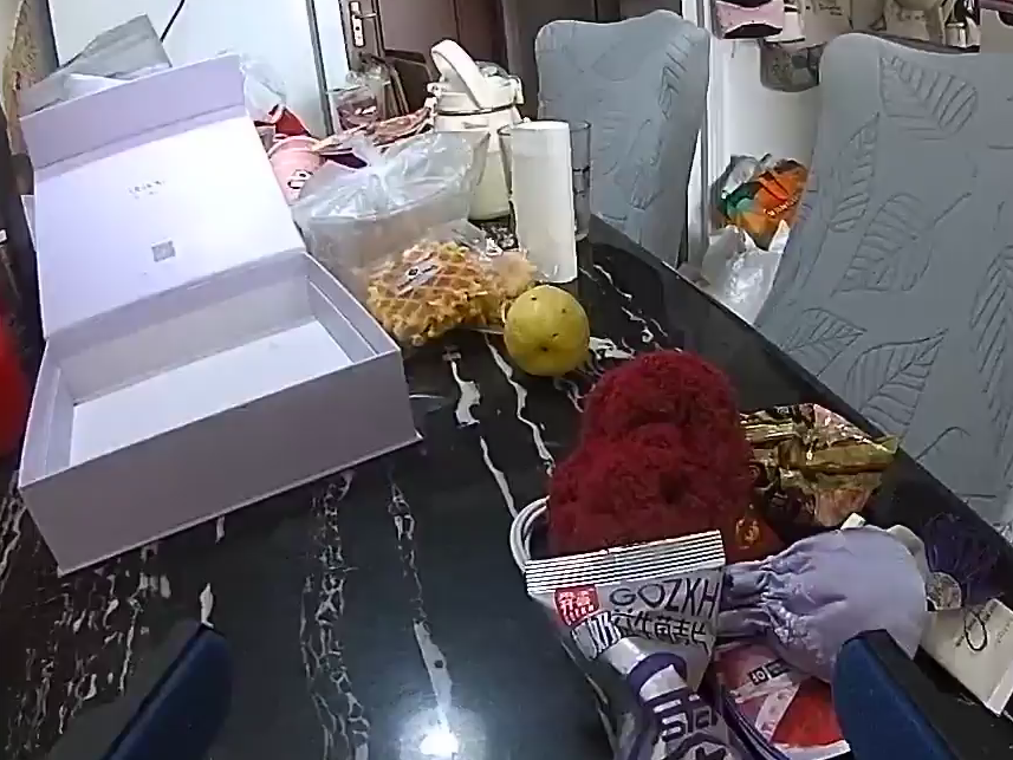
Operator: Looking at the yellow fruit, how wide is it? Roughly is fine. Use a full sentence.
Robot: The width of the yellow fruit is 5 centimetres.
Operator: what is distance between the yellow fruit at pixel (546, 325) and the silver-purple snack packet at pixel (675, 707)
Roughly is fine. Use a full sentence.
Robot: The vector from the yellow fruit to the silver-purple snack packet has a length of 27 centimetres.
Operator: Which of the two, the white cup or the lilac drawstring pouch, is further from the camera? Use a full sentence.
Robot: As for the white cup and the lilac drawstring pouch, the farther away is the white cup.
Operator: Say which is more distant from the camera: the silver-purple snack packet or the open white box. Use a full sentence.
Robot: Of the silver-purple snack packet and the open white box, the one sitting further away is the open white box.
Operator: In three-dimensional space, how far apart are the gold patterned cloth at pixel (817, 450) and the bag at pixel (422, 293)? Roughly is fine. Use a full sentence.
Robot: The gold patterned cloth and the bag sit about 29 centimetres from each other.
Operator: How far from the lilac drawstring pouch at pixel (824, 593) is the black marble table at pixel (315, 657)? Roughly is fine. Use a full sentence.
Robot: The 3D distance between the black marble table and the lilac drawstring pouch comes to 20 centimetres.
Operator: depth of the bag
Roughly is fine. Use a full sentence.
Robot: The estimated depth of the bag from the camera is 49 centimetres.
